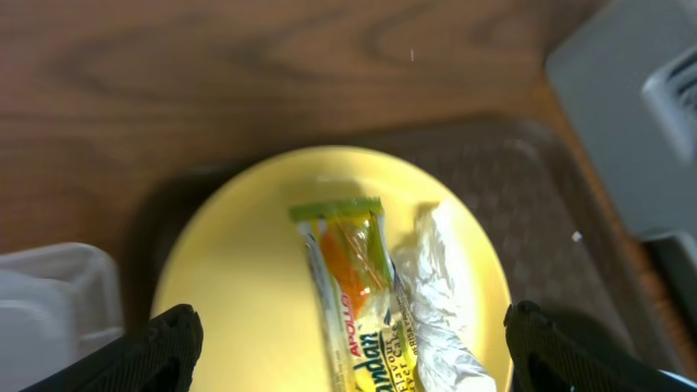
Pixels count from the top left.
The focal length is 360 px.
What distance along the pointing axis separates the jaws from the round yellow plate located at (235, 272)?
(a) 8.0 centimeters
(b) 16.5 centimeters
(a)
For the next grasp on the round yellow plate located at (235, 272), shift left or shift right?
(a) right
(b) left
(b)
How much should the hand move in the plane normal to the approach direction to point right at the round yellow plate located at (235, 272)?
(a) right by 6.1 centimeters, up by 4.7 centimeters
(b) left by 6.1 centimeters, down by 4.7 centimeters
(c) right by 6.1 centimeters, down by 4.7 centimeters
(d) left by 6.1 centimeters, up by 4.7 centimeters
(b)
